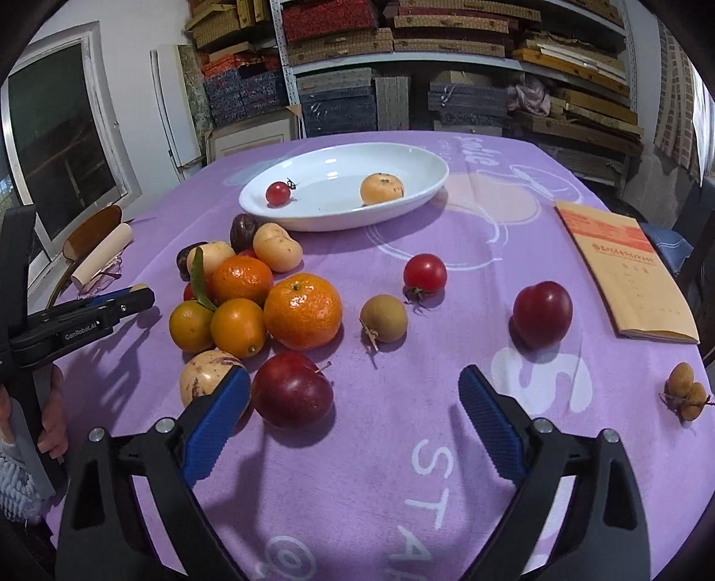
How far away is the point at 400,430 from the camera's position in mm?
127

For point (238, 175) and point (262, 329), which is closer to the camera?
point (262, 329)

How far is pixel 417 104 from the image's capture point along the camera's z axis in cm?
116.7

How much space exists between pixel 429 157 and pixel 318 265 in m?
0.226

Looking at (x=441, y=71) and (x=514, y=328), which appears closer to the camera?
(x=514, y=328)

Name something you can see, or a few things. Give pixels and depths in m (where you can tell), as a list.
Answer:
- dark red plum [293, 389]: 0.116 m
- brown fruit [383, 317]: 0.157 m
- booklet [626, 268]
- tomato [425, 273]: 0.176 m

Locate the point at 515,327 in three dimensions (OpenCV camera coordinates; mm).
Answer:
(109, 22, 160)

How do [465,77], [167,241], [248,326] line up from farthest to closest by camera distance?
[465,77] → [167,241] → [248,326]

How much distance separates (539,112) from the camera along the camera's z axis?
2.941 feet

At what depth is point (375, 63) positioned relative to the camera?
3.308ft

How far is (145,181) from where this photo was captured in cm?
106.8

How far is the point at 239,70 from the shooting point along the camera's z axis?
113.1cm

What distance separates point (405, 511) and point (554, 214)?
0.342 metres

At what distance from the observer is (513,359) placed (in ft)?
0.473

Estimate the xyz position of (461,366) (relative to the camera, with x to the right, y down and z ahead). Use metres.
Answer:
(0.064, 0.042, 0.148)

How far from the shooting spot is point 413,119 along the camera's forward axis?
122.1 centimetres

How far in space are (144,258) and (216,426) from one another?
36.8 cm

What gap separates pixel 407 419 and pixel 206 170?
82.0 cm
